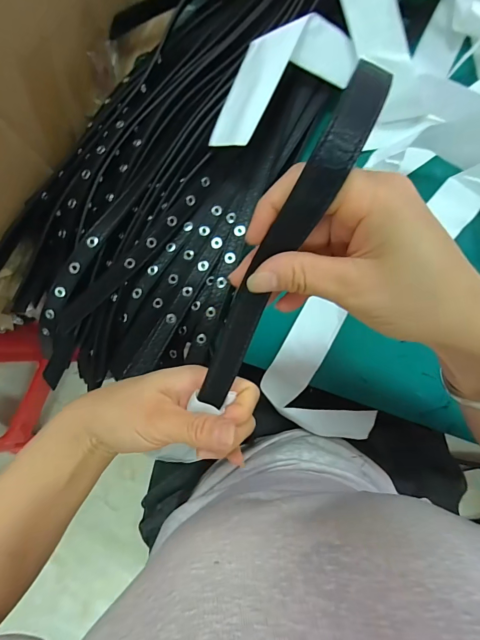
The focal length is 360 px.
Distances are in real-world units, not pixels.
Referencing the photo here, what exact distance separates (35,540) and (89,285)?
0.222m

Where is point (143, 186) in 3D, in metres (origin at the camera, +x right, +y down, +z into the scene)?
(-0.096, -0.133, 0.354)

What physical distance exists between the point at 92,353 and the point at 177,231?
0.525 ft

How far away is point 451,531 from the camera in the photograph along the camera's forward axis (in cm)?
23.6

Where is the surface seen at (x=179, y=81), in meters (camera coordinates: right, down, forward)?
(-0.061, -0.238, 0.357)

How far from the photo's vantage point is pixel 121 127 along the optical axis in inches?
13.62

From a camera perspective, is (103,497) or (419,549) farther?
(103,497)

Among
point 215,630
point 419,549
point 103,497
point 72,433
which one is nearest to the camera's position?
point 215,630

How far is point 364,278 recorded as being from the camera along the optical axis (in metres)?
0.167

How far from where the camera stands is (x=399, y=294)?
0.162 meters

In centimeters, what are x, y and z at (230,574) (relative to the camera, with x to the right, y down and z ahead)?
(-0.6, 14.7, 20.6)

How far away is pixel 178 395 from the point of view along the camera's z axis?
0.243m

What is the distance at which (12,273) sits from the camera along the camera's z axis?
37.5 cm

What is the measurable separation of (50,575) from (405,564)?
3.918 ft

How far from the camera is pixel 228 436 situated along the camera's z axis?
212 millimetres

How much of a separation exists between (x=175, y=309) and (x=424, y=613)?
0.297m

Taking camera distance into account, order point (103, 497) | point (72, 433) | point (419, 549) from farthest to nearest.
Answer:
point (103, 497)
point (72, 433)
point (419, 549)

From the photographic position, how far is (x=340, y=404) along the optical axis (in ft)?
1.328

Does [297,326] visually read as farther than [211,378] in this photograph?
Yes

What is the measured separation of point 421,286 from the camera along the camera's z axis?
15.8cm

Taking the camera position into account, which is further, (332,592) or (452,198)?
(452,198)

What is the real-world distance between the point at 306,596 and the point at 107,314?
0.294m

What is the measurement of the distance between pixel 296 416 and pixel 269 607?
241mm
